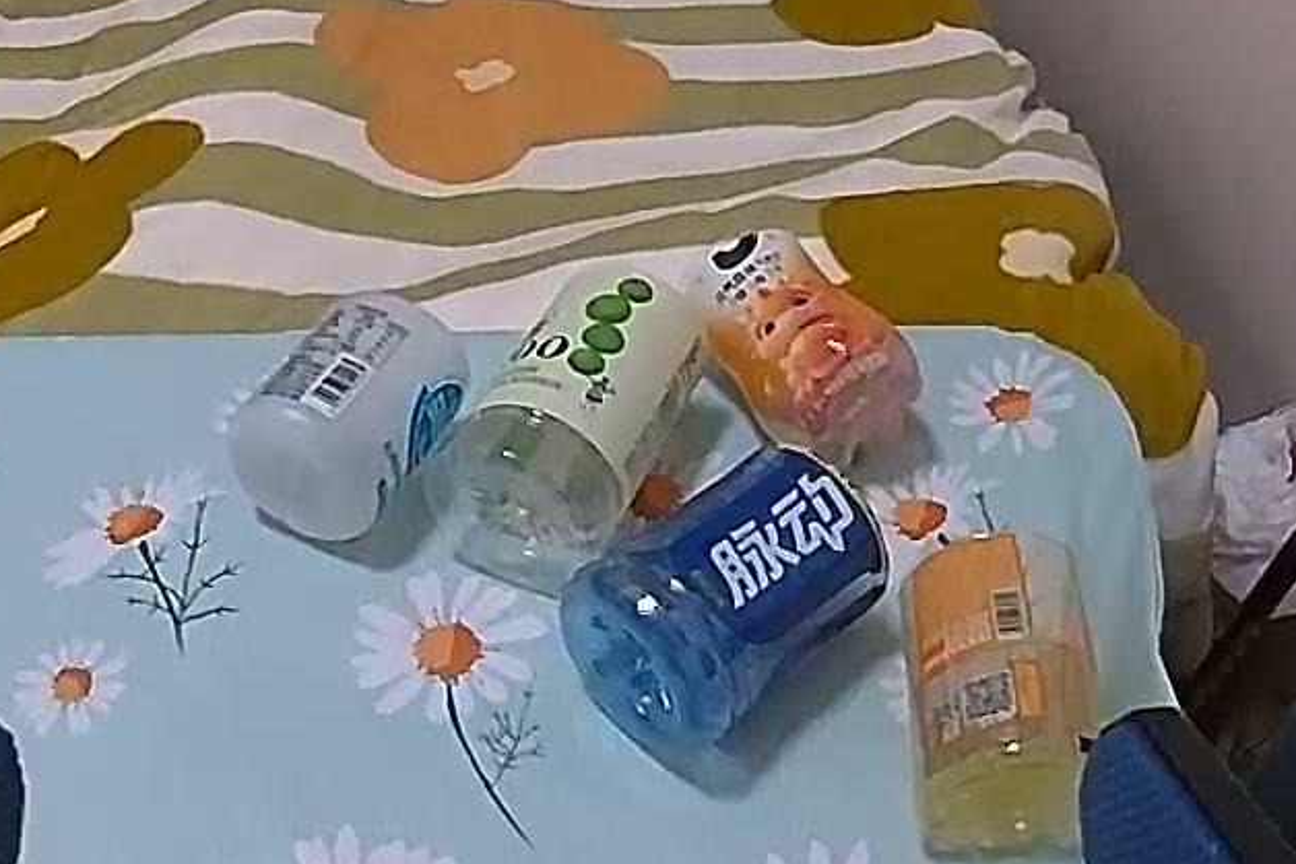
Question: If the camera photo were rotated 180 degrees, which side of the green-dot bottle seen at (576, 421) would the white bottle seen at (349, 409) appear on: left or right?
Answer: Right.

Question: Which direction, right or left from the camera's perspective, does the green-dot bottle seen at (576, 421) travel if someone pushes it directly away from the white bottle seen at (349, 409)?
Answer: Right.

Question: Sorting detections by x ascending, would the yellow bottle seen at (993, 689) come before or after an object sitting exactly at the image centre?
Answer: After.

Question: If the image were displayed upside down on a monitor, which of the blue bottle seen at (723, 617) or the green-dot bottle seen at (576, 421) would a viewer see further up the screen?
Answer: The blue bottle.

